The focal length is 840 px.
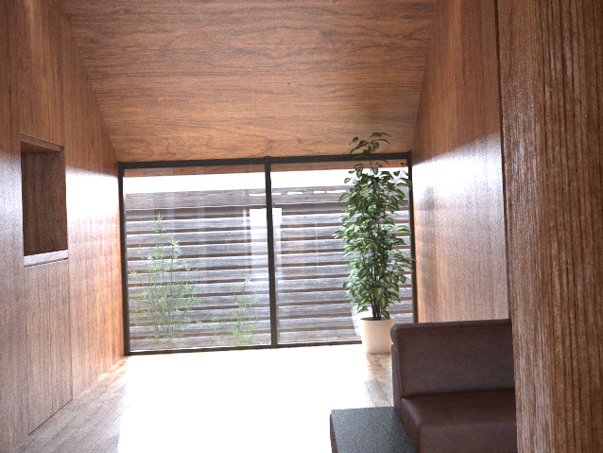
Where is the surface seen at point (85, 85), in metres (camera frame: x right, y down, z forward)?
(-1.48, -0.97, 5.83)

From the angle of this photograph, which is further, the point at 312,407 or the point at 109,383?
the point at 109,383

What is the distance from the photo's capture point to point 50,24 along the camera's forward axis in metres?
5.02

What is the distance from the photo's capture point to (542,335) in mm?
563

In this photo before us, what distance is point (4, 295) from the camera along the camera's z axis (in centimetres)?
412

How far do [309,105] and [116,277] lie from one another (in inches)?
79.6

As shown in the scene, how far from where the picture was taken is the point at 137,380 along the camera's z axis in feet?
19.0

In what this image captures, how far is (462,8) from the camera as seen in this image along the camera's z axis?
15.0 feet

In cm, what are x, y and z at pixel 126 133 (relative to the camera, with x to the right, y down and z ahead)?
(-135, -72, 653)

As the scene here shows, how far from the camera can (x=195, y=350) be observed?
6880 millimetres

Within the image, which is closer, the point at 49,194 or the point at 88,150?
the point at 49,194

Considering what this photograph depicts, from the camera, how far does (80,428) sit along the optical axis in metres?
4.51

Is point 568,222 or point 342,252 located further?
point 342,252

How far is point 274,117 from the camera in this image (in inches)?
253

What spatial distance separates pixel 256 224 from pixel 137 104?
1390 mm

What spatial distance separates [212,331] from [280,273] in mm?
719

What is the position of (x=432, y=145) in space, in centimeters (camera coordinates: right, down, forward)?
(91, -57, 579)

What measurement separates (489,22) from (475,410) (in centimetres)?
191

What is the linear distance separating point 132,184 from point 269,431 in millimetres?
3208

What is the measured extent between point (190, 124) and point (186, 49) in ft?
2.75

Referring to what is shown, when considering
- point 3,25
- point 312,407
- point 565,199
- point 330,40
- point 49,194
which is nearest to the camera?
point 565,199

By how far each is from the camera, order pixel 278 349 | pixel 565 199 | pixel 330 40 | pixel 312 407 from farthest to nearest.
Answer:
pixel 278 349, pixel 330 40, pixel 312 407, pixel 565 199

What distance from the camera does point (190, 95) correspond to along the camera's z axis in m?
6.16
